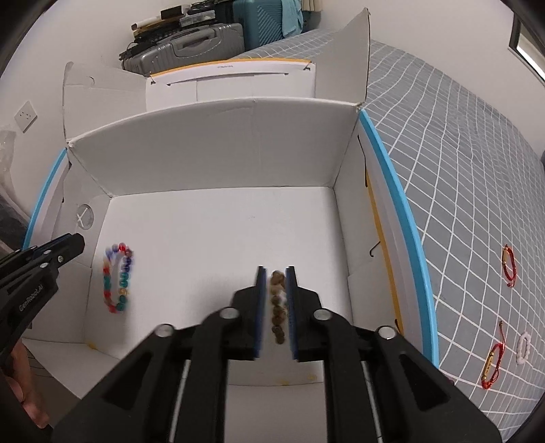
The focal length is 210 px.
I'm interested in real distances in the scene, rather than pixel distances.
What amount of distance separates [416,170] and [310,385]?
346 mm

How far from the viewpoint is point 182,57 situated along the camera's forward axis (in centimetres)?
47.0

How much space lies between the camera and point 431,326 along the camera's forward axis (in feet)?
0.251

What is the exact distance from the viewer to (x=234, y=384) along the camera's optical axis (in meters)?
0.150

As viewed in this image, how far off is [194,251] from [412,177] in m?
0.329

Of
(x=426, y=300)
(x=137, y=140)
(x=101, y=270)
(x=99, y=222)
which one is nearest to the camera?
(x=426, y=300)

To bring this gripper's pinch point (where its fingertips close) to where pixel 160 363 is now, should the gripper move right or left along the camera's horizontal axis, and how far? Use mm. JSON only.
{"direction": "left", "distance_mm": 36}

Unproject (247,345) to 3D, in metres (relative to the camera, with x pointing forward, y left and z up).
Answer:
(0.061, 0.010, -0.042)

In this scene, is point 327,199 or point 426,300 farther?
point 327,199

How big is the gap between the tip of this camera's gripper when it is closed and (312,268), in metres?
0.086

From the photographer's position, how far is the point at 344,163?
0.210 metres

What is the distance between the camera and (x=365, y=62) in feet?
0.448

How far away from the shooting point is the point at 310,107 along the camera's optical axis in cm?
15.9

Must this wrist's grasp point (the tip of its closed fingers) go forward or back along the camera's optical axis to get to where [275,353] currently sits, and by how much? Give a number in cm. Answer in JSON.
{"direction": "forward", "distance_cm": 3.7}

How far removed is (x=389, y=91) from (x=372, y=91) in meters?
0.074

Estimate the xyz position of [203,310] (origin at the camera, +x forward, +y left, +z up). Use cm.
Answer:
(18.4, 7.4, -8.6)

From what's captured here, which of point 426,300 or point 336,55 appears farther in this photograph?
point 336,55

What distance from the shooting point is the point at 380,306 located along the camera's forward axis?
13.2 centimetres

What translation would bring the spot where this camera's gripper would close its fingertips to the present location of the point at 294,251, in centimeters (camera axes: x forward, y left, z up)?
(8.6, -1.5, 0.6)

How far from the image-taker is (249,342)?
2.48 inches

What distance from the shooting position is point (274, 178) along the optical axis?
241 mm

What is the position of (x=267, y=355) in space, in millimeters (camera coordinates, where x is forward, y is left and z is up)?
(165, 10, -123)

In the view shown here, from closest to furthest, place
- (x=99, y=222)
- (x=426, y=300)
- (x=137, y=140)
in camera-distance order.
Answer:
(x=426, y=300) < (x=137, y=140) < (x=99, y=222)

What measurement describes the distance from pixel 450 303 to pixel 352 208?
181 mm

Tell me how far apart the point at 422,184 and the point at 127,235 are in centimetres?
43.4

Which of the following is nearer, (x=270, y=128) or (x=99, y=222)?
(x=270, y=128)

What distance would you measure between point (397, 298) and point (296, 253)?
0.393 feet
